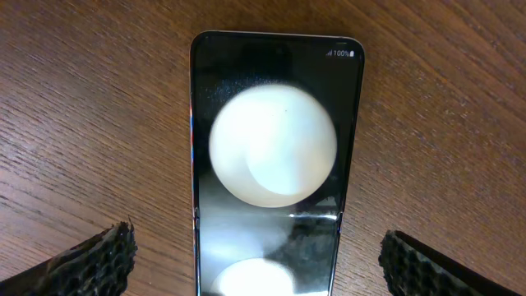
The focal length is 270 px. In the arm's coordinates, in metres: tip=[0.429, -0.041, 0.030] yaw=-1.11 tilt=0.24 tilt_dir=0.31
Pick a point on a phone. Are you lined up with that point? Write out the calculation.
Phone: at (269, 204)
Going straight down, the gripper lands at: (259, 204)
Offset right in the picture ≈ 0.005 m
Offset up in the picture ≈ 0.000 m
Picture right, in the arm's axes = (cos(yaw), sin(yaw)) = (cos(-1.11), sin(-1.11)) = (0.445, -0.896)
Picture up, in the arm's axes = (-sin(yaw), cos(yaw)) = (0.896, 0.445)
Move = offset right × picture right + offset up × picture up = 0.005 × (0.445, -0.896) + 0.000 × (0.896, 0.445) = (0.002, -0.004) m
Goal = tip + move = (0.429, -0.041) + (0.002, -0.004) = (0.431, -0.045) m
Distance to move = √(0.002² + (-0.004)²) = 0.004 m
Lined up (within 0.02 m)? 0.004 < 0.02, so yes
